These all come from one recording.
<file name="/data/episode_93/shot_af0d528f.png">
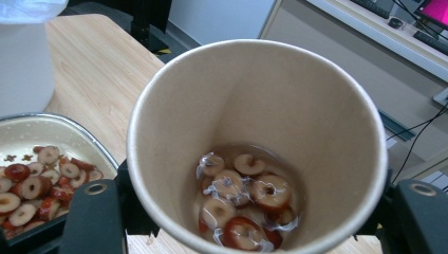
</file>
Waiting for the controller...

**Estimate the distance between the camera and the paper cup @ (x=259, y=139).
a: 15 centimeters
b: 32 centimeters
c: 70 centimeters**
a

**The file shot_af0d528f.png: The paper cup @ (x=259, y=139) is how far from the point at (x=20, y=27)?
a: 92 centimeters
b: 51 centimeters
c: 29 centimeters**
c

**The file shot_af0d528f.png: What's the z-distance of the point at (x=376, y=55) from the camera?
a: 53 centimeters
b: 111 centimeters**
b

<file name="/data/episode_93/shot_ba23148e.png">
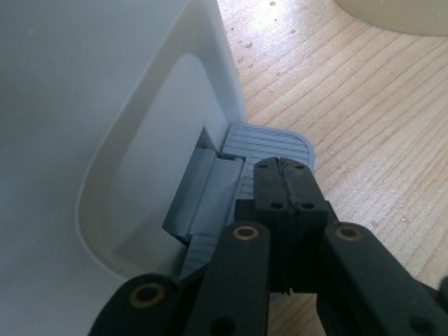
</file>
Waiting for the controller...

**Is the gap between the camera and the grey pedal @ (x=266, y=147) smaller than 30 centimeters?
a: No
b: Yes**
b

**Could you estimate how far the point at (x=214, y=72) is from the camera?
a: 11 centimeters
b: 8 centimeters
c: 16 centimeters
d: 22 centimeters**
a

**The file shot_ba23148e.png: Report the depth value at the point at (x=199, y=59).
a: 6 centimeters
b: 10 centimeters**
b

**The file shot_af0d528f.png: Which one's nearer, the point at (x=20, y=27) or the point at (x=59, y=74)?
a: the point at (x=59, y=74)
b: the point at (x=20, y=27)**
b

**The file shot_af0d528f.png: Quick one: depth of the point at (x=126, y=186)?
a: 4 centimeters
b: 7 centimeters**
b

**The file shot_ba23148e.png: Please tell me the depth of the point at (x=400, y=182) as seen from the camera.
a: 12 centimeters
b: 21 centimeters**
a

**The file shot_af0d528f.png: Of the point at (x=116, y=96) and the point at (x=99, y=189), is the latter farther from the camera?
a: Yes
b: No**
b

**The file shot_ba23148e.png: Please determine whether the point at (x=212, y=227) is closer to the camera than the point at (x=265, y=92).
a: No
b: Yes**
b

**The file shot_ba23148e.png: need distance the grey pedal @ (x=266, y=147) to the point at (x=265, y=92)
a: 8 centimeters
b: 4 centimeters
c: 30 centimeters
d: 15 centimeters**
b

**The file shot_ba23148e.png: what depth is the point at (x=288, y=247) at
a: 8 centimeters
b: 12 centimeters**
a

